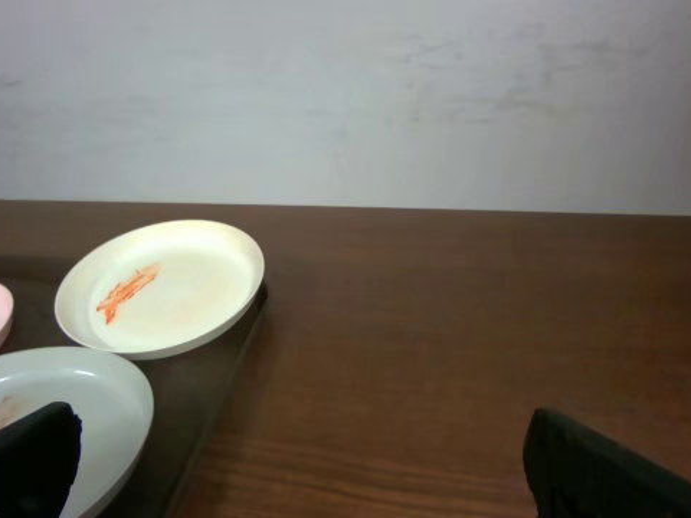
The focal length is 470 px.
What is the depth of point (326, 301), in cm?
43.6
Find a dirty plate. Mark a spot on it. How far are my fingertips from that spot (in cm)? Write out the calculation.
Where the fingertips would meet: pixel (298, 428), depth ≈ 9.5 cm
Dirty plate: pixel (157, 292), depth ≈ 44.2 cm
Forward = object depth - fingertip depth = 44.2 - 9.5 = 34.7 cm
Right of the fingertips ≈ -13.4 cm
Down from the fingertips ≈ -0.1 cm
Straight-line distance = √(forward² + right² + down²) = √(34.7² + (-13.4)² + (-0.1)²) = 37.2 cm
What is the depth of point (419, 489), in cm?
26.6
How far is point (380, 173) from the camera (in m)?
0.596
